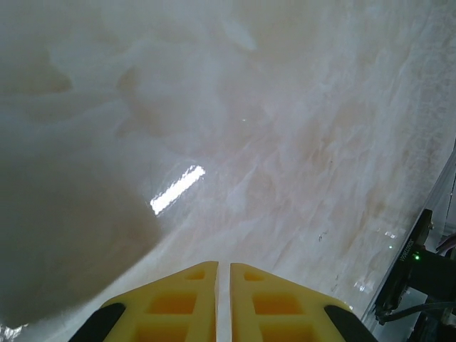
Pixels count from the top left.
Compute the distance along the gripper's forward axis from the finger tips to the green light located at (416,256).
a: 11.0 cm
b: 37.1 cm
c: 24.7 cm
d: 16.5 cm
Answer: c
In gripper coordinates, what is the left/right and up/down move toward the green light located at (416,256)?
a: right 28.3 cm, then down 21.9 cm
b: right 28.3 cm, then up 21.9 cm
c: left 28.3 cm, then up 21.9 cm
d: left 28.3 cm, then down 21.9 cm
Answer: a
